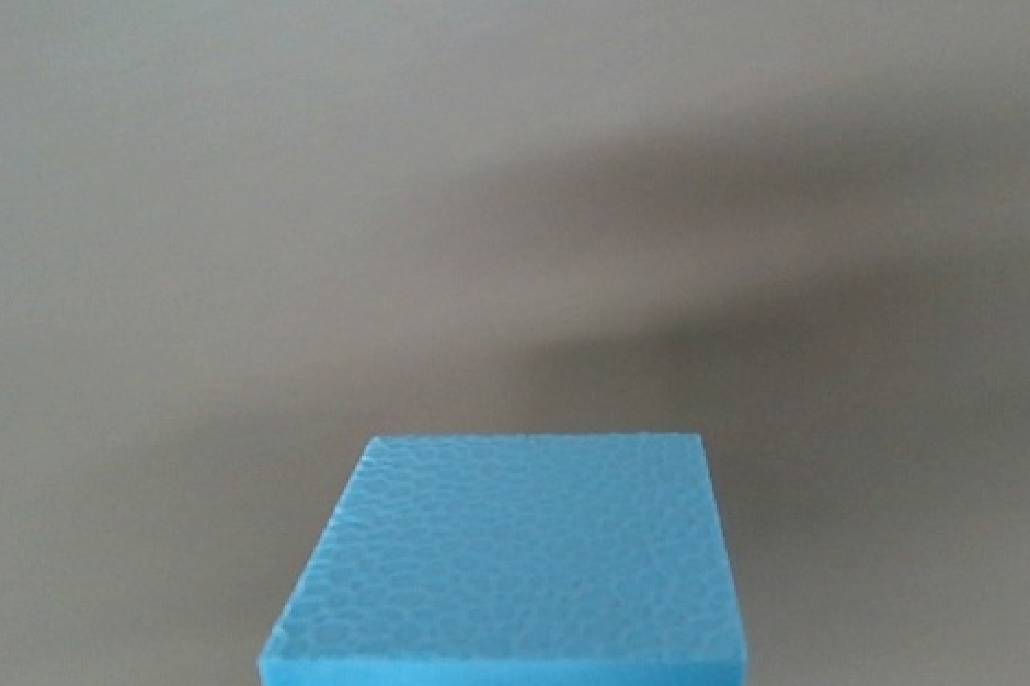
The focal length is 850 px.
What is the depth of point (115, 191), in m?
0.271
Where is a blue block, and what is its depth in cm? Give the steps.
Location: (502, 658)
Opposite edges: (261, 667), (744, 667)
Span in pixels = 744 − 261 = 483 px
True span ≈ 6.0 cm
Distance from the camera = focal length × true span ÷ span in pixels = 850 × 6.0 ÷ 483 = 10.6 cm
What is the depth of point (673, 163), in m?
0.268
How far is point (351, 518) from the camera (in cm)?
13.2
